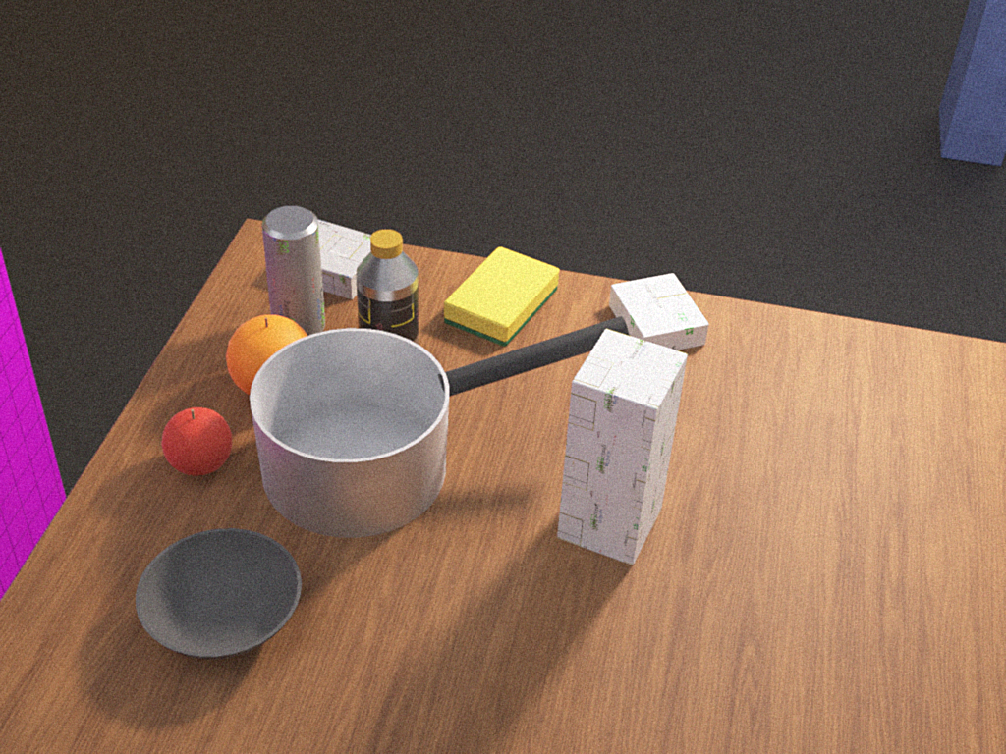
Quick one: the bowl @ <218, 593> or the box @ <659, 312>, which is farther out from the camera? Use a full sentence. Given the box @ <659, 312> and the bowl @ <218, 593>, the farther one from the lens is the box.
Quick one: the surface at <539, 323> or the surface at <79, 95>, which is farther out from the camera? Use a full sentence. Given the surface at <79, 95> and the surface at <539, 323>, the farther one from the lens is the surface at <79, 95>.
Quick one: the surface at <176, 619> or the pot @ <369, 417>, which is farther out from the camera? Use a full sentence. Given the pot @ <369, 417> and the surface at <176, 619>, the farther one from the lens is the pot @ <369, 417>.
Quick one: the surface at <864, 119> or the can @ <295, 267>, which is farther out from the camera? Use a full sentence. Given the can @ <295, 267> and the surface at <864, 119>, the farther one from the lens is the surface at <864, 119>.
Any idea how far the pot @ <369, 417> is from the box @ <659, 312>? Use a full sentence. The straight-line distance between the pot @ <369, 417> and the box @ <659, 312> is 0.32m.
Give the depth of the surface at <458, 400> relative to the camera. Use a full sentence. From the viewpoint of this photo, the surface at <458, 400> is 1.29m away.
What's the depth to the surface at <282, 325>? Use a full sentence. Measured from the camera, the surface at <282, 325> is 1.25m away.
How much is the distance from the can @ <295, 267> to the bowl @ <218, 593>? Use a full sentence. In the real scene, the can @ <295, 267> and the bowl @ <218, 593> are separated by 0.33m, point to point.
